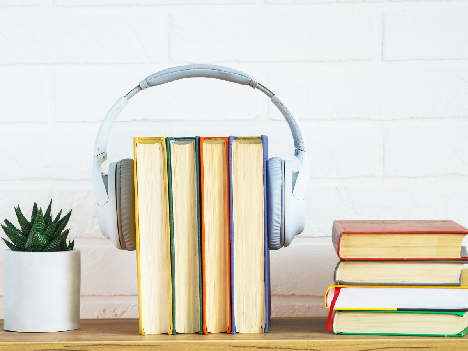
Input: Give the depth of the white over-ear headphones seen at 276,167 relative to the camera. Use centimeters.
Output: Maybe 62 centimeters.
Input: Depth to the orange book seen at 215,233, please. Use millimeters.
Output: I'd estimate 621 millimeters.
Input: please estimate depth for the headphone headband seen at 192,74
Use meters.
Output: It's 0.63 meters away.
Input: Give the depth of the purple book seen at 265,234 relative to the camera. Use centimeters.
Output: Depth: 62 centimeters.
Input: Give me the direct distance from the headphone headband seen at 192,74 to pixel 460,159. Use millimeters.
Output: The distance is about 376 millimeters.
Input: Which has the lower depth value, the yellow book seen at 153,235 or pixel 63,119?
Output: The yellow book seen at 153,235 is closer to the camera.
